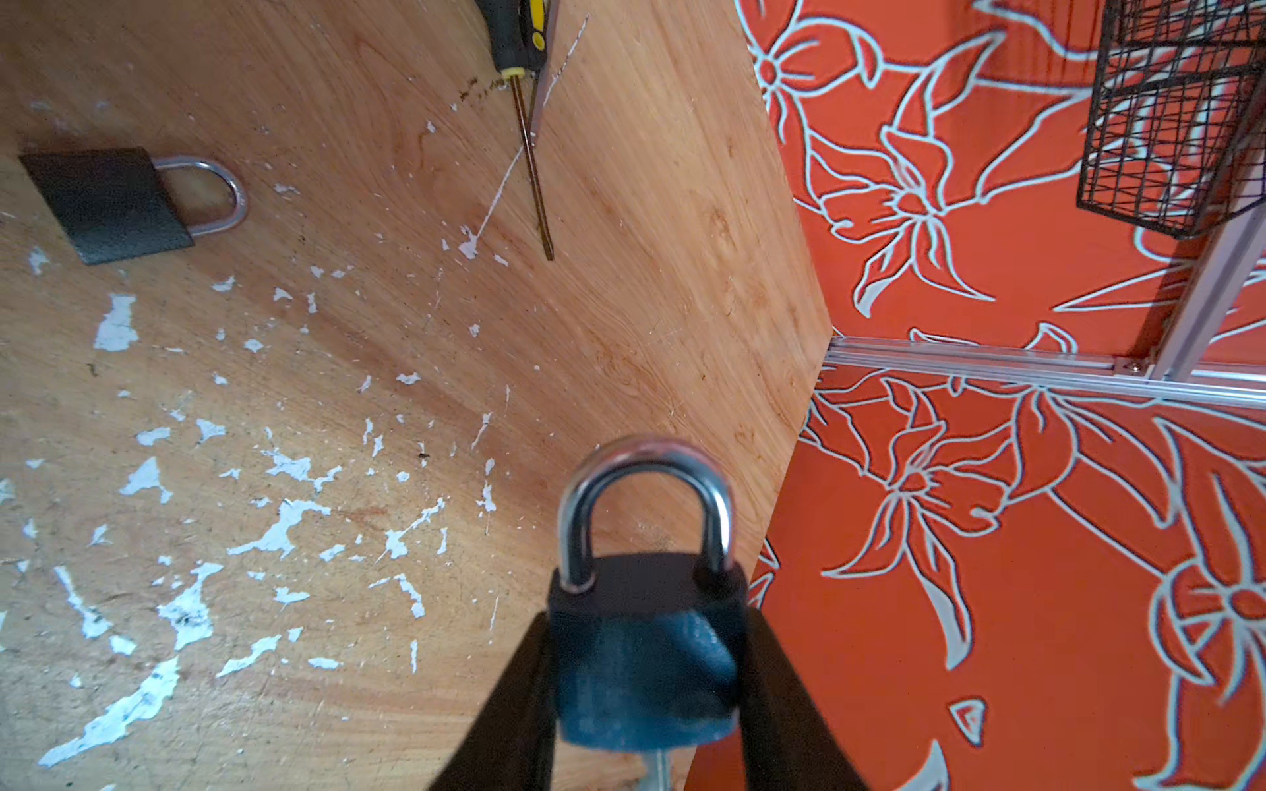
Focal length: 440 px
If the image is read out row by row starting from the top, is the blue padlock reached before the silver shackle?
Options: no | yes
no
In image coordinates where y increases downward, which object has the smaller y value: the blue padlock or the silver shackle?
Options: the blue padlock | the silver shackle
the silver shackle
